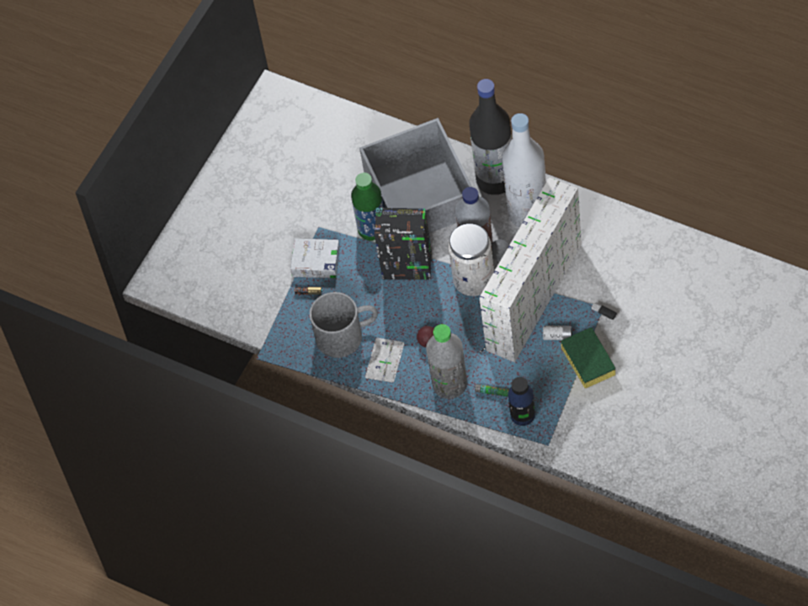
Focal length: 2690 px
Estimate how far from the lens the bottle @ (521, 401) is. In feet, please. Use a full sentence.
The picture puts the bottle @ (521, 401) at a depth of 15.6 ft.
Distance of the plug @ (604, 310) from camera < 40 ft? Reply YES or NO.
YES.
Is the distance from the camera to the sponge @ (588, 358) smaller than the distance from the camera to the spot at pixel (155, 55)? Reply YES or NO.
YES.
